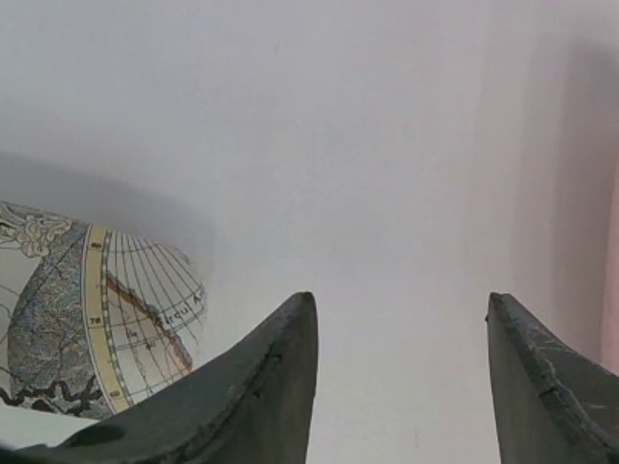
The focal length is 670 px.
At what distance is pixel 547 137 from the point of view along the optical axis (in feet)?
0.91

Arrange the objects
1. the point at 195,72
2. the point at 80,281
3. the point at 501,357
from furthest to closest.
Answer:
the point at 195,72 > the point at 80,281 > the point at 501,357

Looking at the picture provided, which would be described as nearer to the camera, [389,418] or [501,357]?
[501,357]

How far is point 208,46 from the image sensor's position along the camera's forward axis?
10.73 inches

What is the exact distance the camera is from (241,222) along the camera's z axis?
0.26 metres

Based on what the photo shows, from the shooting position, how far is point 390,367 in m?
0.25

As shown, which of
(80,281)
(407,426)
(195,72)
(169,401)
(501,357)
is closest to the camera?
(169,401)

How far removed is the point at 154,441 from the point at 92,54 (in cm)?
22.2

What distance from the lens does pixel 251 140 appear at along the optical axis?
26.7 cm

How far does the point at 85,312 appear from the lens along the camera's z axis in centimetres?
21.3

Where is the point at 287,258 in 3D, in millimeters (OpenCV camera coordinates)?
(-7, 10, 259)

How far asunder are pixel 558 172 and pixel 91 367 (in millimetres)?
195

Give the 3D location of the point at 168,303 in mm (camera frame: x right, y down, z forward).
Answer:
(-44, 23, 219)

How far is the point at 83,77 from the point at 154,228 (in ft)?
0.21

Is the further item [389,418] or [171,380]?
[389,418]

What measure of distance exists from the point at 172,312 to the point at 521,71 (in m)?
0.18

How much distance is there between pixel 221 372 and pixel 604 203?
0.22 metres

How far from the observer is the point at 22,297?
0.693 ft

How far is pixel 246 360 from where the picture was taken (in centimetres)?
10.8

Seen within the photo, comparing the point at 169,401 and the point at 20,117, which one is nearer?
the point at 169,401

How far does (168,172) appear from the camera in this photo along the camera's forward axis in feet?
0.86

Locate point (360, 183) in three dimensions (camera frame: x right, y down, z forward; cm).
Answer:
(2.1, -1.9, 26.7)

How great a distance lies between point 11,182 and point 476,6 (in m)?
0.20
